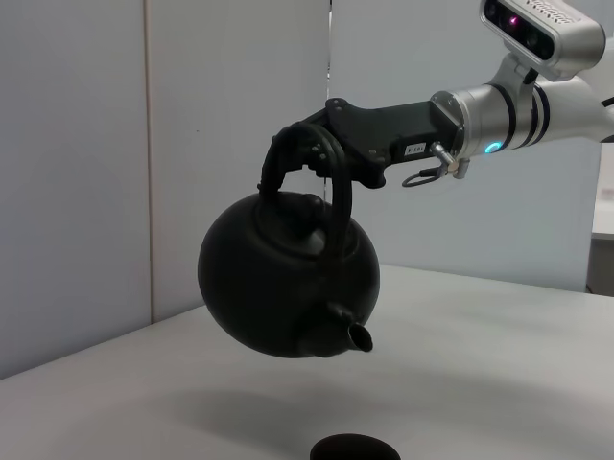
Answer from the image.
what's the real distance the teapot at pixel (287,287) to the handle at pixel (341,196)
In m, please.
About 0.062 m.

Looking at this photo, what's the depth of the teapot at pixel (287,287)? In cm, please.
Roughly 34.6 cm from the viewpoint.

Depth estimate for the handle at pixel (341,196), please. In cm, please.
Around 34.6 cm.

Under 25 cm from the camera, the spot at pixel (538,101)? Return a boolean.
false

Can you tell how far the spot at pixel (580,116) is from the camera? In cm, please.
Close to 45.9 cm.

